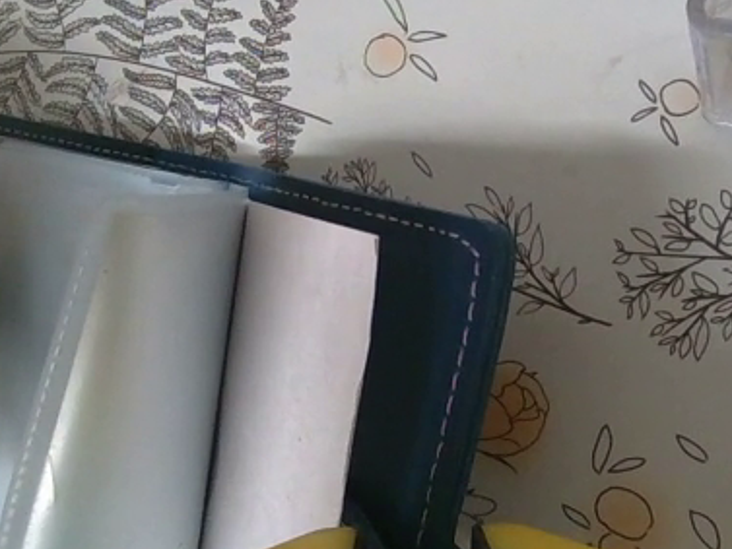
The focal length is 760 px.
Estimate the distance from the camera to point (216, 284).
A. 3.0 cm
B. 5.9 cm
C. 11.4 cm
D. 22.1 cm

C. 11.4 cm

farther from camera: point (286, 132) than point (96, 280)?
A. No
B. Yes

B. Yes

Estimate the distance from the camera to the pale credit card at (294, 371).
A. 5.9 cm
B. 10.7 cm

B. 10.7 cm

